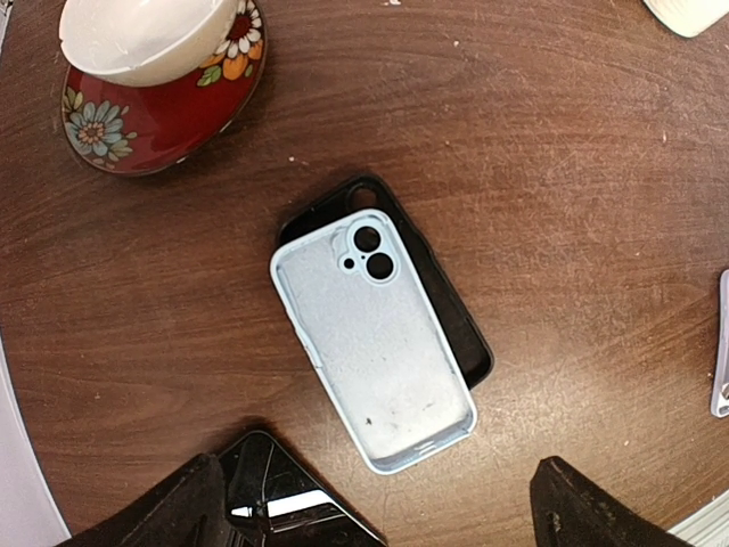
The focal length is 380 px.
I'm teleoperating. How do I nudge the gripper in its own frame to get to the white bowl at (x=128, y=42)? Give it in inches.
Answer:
left by 6.6, up by 6.2, forward by 6.7
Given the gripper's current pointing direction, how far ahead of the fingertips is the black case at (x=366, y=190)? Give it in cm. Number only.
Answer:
17.2
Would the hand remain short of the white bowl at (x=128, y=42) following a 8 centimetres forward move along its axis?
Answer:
Yep
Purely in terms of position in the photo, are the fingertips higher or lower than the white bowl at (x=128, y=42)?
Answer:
Lower
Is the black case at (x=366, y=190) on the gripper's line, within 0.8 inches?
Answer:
Nope
